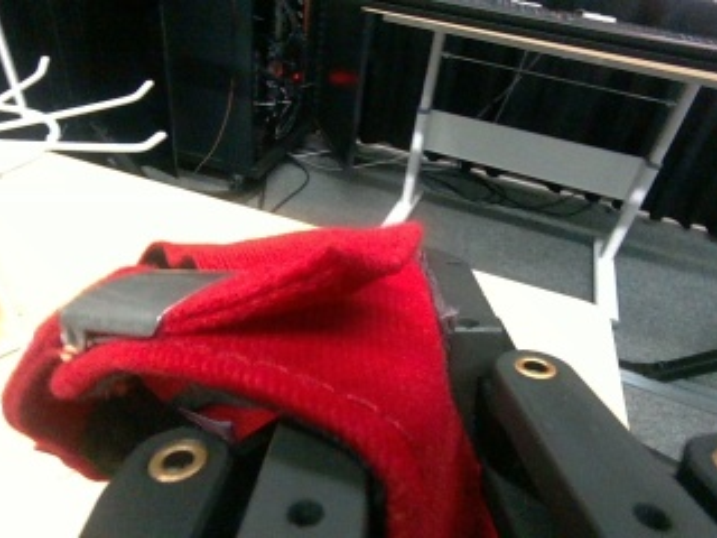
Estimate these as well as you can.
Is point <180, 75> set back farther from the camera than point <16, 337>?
yes

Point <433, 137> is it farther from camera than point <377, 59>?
no

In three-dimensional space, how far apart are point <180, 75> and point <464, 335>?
roughly 5.8 feet

